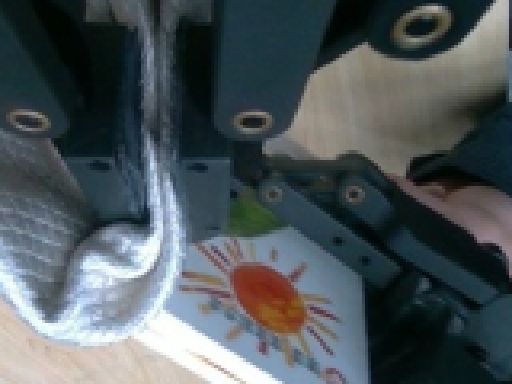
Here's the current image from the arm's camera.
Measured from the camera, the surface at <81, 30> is 7.4 centimetres away.
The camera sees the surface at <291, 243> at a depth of 14.5 centimetres.
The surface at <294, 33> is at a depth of 5.7 centimetres.
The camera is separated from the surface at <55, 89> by 6.4 centimetres.
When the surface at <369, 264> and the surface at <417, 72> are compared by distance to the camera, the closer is the surface at <369, 264>.
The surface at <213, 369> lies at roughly 10.6 centimetres from the camera.
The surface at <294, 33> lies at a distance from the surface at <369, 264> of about 10.1 centimetres.
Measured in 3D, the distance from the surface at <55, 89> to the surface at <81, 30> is 1.5 centimetres.
